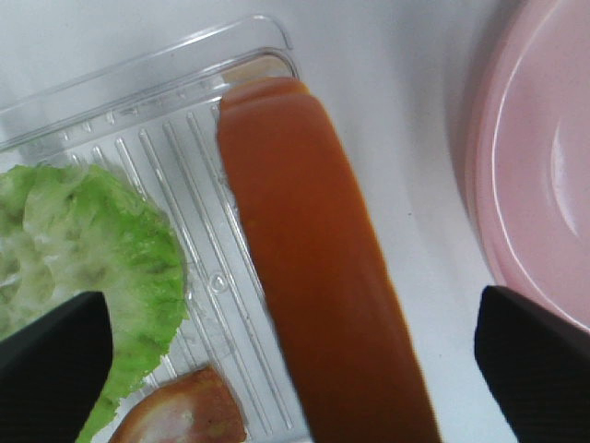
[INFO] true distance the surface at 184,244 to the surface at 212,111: 6 centimetres
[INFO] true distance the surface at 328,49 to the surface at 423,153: 6 centimetres
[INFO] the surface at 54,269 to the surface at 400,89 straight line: 16 centimetres
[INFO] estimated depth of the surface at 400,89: 19 centimetres
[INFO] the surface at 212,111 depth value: 20 centimetres
